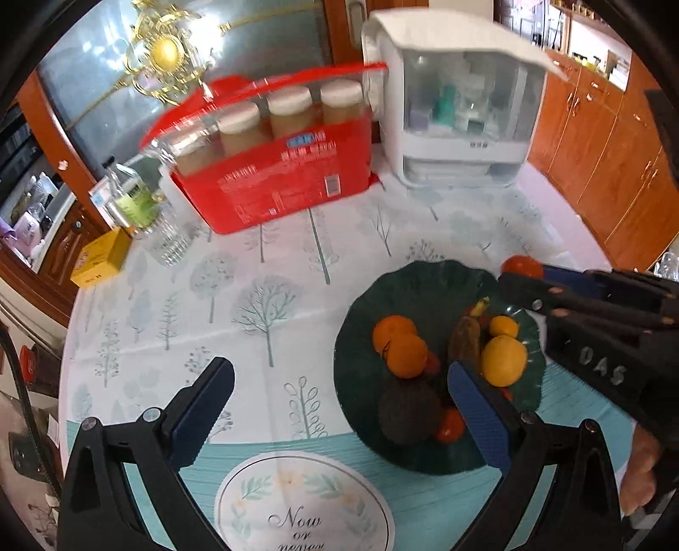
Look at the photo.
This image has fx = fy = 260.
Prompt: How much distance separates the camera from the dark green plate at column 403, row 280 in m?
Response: It's roughly 0.300 m from the lens.

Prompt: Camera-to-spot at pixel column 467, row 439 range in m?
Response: 0.209 m, roughly.

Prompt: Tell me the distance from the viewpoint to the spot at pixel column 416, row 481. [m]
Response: Around 0.205 m.

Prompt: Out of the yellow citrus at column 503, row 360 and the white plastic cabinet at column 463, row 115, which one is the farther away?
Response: That would be the white plastic cabinet.

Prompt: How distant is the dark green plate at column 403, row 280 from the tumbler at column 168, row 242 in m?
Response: The distance is about 0.391 m.

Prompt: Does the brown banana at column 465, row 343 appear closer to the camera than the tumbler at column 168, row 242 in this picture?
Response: yes

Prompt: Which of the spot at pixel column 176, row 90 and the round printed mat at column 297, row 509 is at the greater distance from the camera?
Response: The more distant is the spot at pixel column 176, row 90.

